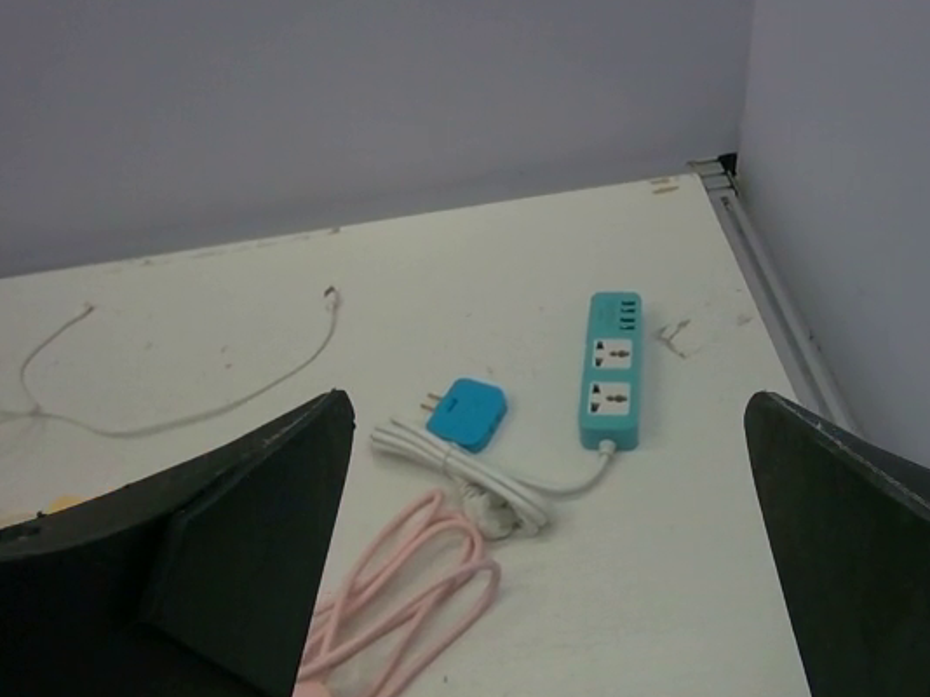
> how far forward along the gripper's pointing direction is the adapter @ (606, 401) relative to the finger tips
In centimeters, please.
Close to 23.6 cm.
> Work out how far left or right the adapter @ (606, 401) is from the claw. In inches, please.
It's 1.8 in right.
